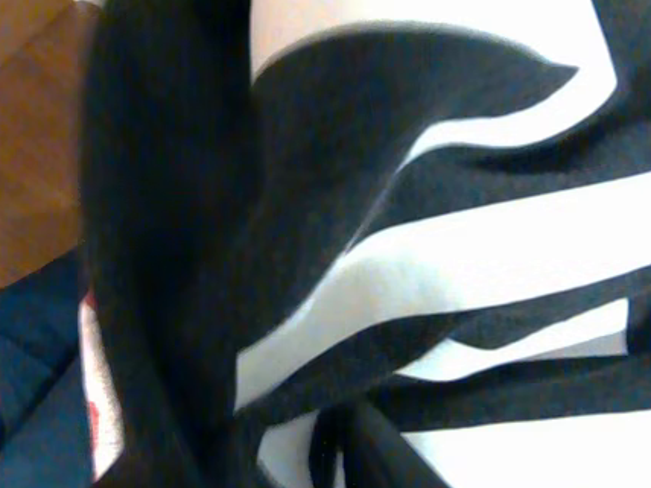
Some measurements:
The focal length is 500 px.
Estimate the distance between the camera and the point at (31, 356). Give it in cm.
=> 21.6
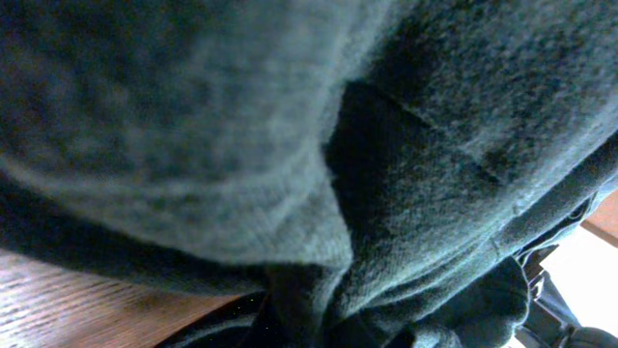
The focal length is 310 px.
Estimate the distance between the camera and the point at (547, 313). Give it in cm.
=> 44.6
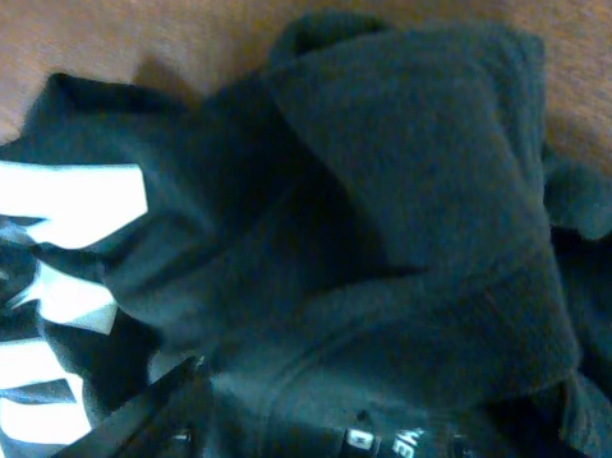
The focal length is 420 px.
Estimate the distance between the camera and the point at (4, 91). Give it in cm.
=> 19.4
